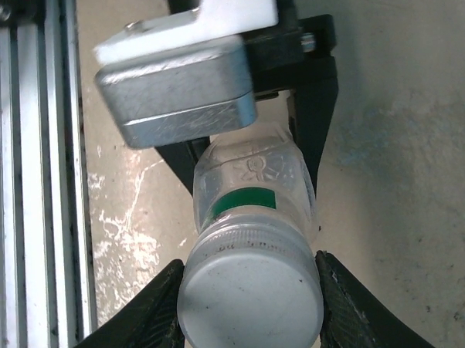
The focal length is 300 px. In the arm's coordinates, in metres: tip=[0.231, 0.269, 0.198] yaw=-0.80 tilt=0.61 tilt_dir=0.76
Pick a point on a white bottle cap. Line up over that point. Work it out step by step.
White bottle cap: at (251, 298)
Spot straight below the gripper: (251, 271)
Error right in the picture ≈ 0.000 m
Error up in the picture ≈ -0.003 m
Picture right, in the arm's axes = (cos(yaw), sin(yaw)) = (cos(-0.80), sin(-0.80)) = (0.697, -0.717)
Picture up, in the arm's axes = (-sin(yaw), cos(yaw)) = (0.717, 0.697)
Move = error right × picture right + error up × picture up = 0.000 × (0.697, -0.717) + (-0.003) × (0.717, 0.697) = (-0.002, -0.002) m
Goal = tip + move = (0.231, 0.269) + (-0.002, -0.002) = (0.229, 0.267) m
Distance to move = √((-0.002)² + (-0.002)²) = 0.003 m
Already lined up (within 0.02 m)? 0.003 < 0.02, so yes
